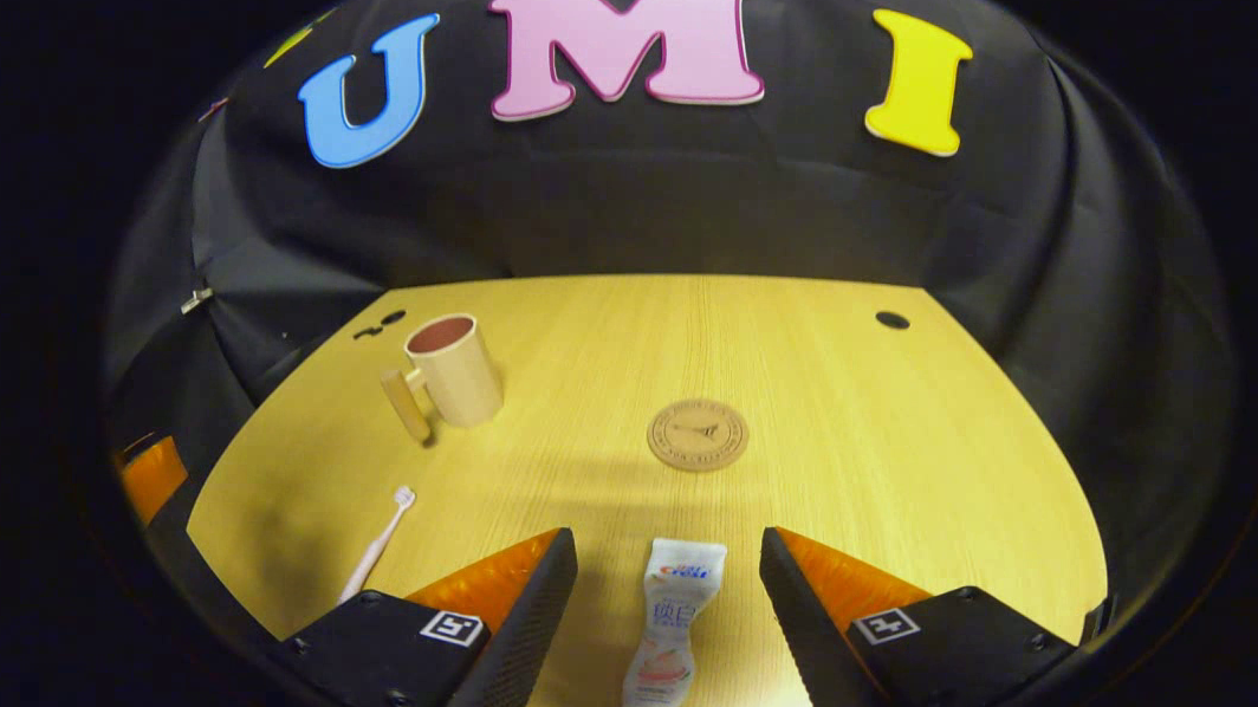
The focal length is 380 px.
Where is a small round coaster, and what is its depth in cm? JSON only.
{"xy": [696, 433], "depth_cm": 34.8}
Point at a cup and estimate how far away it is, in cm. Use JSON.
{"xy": [477, 394], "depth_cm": 32.9}
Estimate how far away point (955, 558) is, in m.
0.198
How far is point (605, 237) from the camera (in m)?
0.570
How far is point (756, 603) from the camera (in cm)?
20.5
